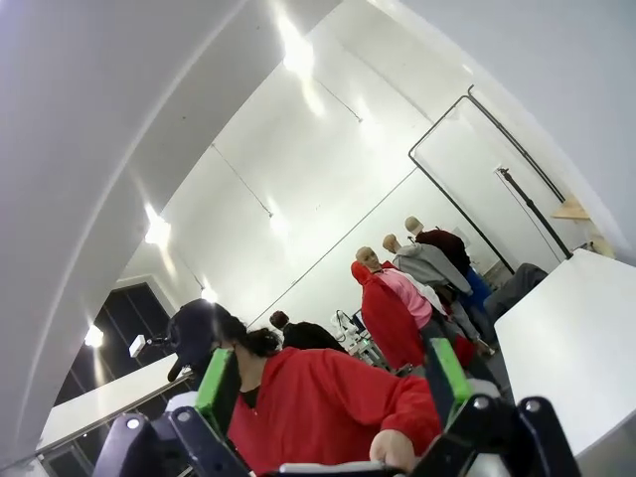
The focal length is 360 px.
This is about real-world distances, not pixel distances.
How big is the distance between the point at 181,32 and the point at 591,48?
63.78 inches

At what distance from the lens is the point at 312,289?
21.990 feet

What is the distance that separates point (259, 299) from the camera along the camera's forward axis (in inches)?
272.67

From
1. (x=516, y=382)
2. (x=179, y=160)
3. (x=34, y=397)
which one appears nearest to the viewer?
(x=516, y=382)

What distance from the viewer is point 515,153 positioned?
3.27 m

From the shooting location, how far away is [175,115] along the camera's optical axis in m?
1.52

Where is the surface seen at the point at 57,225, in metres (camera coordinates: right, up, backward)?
(-1.363, 0.123, -1.517)

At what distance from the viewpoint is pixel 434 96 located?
5.58 m

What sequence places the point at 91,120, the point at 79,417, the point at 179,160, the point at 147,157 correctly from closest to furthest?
the point at 91,120 → the point at 147,157 → the point at 179,160 → the point at 79,417

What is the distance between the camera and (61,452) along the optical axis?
179.74 inches

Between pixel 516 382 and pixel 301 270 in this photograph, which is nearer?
pixel 516 382

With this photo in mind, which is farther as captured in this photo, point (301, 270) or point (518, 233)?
point (301, 270)

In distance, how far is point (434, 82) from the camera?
5.52 metres

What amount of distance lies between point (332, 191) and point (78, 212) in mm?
5014

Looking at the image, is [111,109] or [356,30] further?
[356,30]

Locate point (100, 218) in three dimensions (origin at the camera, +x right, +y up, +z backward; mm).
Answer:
(-1191, 167, -1707)

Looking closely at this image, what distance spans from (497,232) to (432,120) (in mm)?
3014

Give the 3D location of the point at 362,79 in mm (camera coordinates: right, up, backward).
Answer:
(777, 2992, -5844)

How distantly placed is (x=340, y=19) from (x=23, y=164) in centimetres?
616.3

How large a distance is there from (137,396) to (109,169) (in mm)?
6408

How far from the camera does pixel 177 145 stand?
1.68 m

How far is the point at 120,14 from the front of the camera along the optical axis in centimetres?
95.8

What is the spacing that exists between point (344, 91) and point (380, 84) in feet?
2.13
